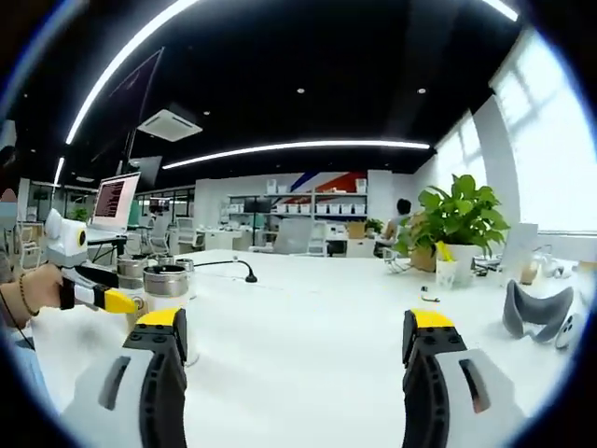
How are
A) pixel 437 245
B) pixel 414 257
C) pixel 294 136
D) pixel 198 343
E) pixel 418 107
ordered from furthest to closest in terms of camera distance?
pixel 294 136 → pixel 418 107 → pixel 414 257 → pixel 437 245 → pixel 198 343

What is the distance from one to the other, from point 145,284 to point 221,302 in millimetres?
259

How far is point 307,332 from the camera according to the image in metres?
0.29

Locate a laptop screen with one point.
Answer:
(116, 201)

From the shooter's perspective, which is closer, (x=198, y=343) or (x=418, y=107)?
(x=198, y=343)

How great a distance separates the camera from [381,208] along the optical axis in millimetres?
4836

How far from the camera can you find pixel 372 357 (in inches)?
8.14

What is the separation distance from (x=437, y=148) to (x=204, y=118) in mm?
4602

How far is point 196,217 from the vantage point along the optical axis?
5058mm

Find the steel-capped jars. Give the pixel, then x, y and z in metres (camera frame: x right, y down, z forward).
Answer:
[158,279], at (-0.140, 0.057, 0.158)

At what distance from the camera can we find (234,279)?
58.5 centimetres

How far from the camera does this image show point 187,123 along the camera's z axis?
2.56 metres

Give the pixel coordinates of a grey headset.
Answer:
(539,313)

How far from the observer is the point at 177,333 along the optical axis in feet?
0.27

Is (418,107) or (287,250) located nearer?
(287,250)

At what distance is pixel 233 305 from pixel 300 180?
17.600ft

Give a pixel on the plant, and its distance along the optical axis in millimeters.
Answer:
[456, 219], 459 millimeters

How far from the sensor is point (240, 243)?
3.99 meters

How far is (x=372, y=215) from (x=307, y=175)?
84.67 inches

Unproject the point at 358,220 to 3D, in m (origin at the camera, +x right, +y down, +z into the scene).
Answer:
(1.633, -0.069, 4.987)

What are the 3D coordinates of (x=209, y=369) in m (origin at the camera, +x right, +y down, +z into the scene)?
(-0.105, 0.175, 0.171)
